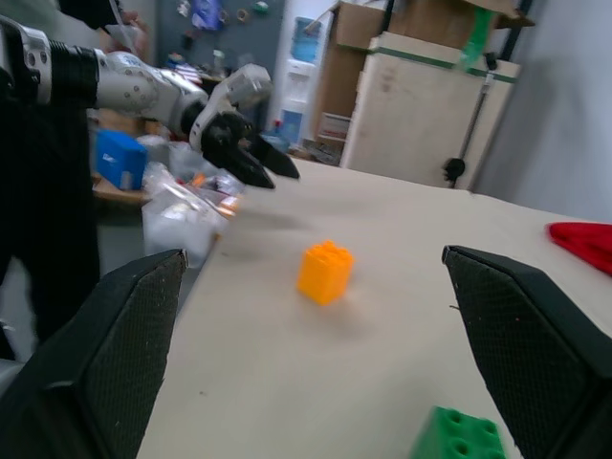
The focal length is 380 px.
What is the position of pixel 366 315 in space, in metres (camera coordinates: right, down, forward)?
(0.057, 0.076, 0.326)

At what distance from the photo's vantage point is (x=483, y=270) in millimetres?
84

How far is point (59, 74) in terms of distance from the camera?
0.34m

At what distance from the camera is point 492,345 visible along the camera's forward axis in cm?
7.9

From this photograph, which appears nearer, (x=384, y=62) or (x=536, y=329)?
(x=536, y=329)

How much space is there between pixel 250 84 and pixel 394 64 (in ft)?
2.49

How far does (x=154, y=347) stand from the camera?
78mm

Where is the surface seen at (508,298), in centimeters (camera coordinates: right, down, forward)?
(4.1, 1.4, 7.4)

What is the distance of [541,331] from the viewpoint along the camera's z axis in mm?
65

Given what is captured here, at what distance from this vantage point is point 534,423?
6.7cm

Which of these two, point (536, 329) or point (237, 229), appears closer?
point (536, 329)

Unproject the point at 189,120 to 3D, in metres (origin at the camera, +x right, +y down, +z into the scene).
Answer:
(-0.123, -0.117, 0.411)

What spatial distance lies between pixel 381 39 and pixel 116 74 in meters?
0.84

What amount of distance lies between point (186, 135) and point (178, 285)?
352 millimetres

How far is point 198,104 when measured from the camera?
414mm

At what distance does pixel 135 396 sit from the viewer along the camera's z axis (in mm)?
68

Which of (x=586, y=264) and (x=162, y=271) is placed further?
(x=586, y=264)

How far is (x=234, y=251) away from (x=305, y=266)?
0.10 metres

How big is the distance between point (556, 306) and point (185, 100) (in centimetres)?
41.8

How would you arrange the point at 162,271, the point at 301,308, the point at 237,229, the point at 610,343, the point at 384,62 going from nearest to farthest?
1. the point at 610,343
2. the point at 162,271
3. the point at 301,308
4. the point at 237,229
5. the point at 384,62

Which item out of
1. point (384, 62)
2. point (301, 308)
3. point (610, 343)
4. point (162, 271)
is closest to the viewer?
point (610, 343)

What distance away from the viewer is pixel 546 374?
0.207 feet

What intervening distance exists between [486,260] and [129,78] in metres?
0.40
